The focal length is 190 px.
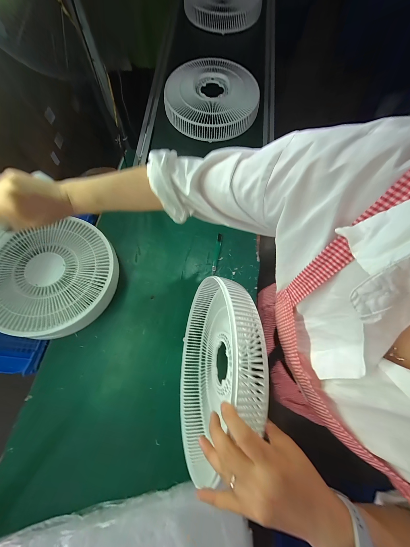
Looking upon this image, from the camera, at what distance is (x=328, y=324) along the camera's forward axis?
219 mm

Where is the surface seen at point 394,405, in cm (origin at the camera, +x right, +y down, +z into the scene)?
(15.9, 11.0, 16.2)

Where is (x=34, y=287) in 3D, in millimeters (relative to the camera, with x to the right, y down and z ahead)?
(-456, 36, 519)

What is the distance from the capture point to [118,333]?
1.905 feet

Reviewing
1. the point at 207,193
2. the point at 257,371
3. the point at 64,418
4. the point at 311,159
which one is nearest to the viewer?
the point at 311,159

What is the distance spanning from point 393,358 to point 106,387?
2.048ft

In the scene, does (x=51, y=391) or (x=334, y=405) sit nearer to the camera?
(x=334, y=405)

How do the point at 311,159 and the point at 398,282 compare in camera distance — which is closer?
the point at 398,282

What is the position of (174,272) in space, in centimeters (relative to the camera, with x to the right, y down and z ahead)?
(-10.2, -0.2, 65.4)

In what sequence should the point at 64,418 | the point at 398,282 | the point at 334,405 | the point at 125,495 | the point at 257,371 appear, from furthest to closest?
the point at 64,418, the point at 125,495, the point at 257,371, the point at 334,405, the point at 398,282

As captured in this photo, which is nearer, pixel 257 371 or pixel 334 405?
pixel 334 405

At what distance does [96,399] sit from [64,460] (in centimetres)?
13.2

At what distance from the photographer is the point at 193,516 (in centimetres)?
44.2

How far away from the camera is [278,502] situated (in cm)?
18.6

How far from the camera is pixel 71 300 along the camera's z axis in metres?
0.525

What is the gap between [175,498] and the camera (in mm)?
451

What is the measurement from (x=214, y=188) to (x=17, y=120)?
149.0cm

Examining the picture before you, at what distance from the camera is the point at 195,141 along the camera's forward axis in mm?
729

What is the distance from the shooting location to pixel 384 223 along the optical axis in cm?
15.7

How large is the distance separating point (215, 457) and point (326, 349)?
0.180 metres

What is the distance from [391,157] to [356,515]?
1.125 ft

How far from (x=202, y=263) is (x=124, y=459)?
56.0 centimetres

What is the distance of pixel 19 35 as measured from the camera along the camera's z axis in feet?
2.241
